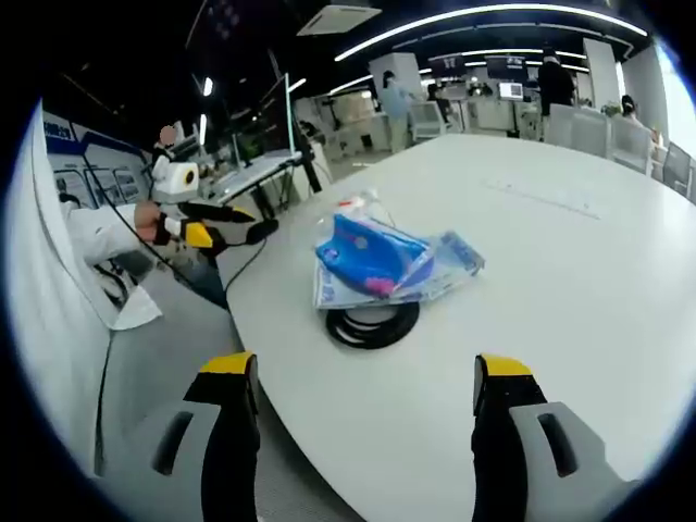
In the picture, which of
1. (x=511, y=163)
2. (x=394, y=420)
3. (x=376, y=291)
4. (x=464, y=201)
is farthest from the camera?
(x=511, y=163)

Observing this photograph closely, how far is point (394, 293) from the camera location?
0.820 feet

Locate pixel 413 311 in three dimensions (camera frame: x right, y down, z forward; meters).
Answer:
(0.061, 0.067, 0.253)

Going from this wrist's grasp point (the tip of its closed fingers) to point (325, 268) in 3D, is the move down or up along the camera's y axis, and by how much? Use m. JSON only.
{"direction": "up", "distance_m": 0.036}

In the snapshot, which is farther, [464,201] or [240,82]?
[240,82]

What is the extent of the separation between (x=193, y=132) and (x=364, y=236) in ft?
16.21

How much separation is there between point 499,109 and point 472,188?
4.03 metres

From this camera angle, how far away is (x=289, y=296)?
1.133ft

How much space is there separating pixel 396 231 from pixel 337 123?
16.786ft

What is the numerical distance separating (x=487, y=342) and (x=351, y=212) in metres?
0.32

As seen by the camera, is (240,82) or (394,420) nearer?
(394,420)

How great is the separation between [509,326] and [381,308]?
6.15 inches

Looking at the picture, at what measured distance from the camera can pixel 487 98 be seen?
2.92m

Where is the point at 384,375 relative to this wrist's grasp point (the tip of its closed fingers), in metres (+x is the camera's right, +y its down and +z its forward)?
(0.012, 0.067, 0.079)

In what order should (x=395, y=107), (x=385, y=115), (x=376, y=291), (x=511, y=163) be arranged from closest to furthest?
(x=376, y=291)
(x=511, y=163)
(x=395, y=107)
(x=385, y=115)

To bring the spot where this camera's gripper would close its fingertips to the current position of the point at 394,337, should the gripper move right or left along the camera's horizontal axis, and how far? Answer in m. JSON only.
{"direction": "right", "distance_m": 0.025}

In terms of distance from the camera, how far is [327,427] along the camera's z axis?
0.562 ft

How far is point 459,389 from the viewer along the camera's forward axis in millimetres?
171

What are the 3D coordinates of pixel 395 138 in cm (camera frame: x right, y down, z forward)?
(57.3, -190.3, 345.1)

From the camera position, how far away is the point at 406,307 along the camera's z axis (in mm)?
260

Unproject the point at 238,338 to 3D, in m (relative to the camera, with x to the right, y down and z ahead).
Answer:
(-0.197, 0.138, 0.315)

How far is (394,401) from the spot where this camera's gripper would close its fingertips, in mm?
101

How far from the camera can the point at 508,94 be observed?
217.2cm

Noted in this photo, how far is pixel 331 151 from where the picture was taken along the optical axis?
179.83 inches

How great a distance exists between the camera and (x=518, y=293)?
9.08 inches

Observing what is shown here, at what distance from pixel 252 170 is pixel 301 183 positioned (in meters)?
1.44
